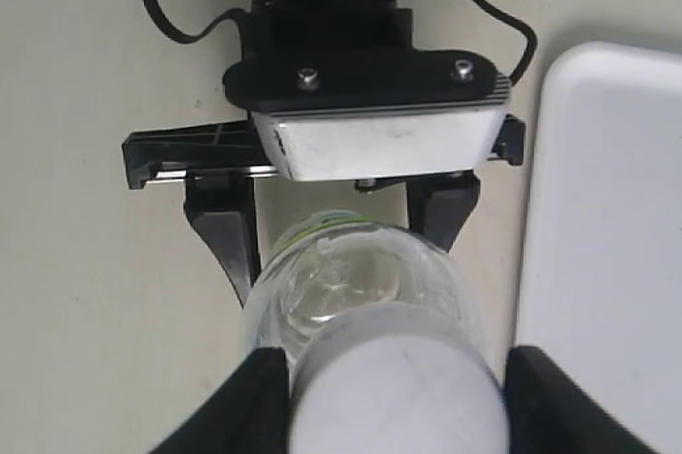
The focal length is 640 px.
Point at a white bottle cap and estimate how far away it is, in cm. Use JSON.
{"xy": [388, 402], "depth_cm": 10.0}
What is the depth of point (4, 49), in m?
0.34
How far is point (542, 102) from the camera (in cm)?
35.9
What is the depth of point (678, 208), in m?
0.37
